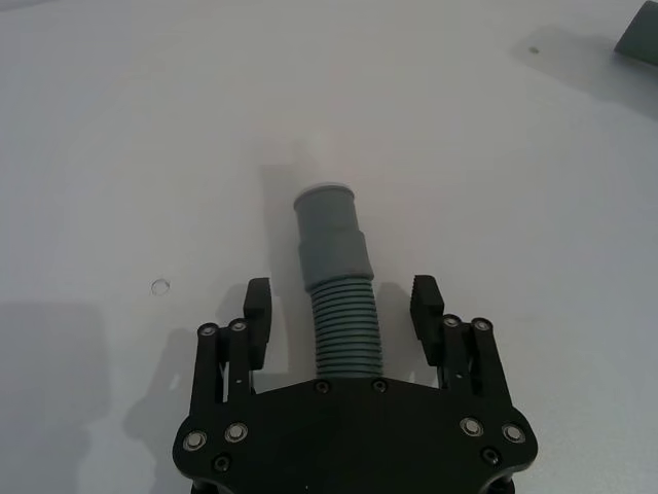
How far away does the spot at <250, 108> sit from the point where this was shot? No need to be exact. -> about 23cm
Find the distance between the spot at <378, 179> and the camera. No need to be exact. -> about 21cm
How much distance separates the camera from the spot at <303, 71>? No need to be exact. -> about 25cm
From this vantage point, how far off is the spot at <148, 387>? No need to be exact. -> about 17cm
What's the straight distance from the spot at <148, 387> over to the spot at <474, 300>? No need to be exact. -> about 15cm
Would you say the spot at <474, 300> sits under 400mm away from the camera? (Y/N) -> Y
